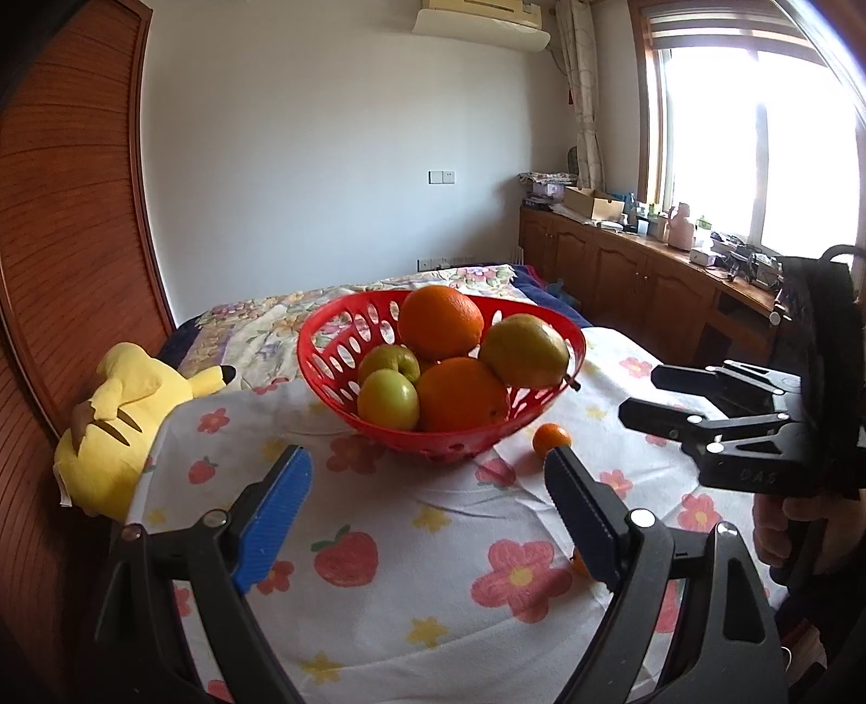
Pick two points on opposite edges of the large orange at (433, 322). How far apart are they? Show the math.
Real size ≈ 8.2 cm
Endpoints: (399, 330), (480, 313)
Apparent size = √((480 - 399)² + (330 - 313)²) = 83 px
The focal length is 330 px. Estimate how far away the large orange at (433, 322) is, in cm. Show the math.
Distance from the camera = focal length × real size / apparent size = 330 × 8.2 / 83 = 32.6 cm
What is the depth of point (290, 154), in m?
1.539
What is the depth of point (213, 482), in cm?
24.7
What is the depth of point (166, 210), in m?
1.410
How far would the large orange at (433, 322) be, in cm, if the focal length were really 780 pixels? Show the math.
Distance from the camera = focal length × real size / apparent size = 780 × 8.2 / 83 = 77.1 cm
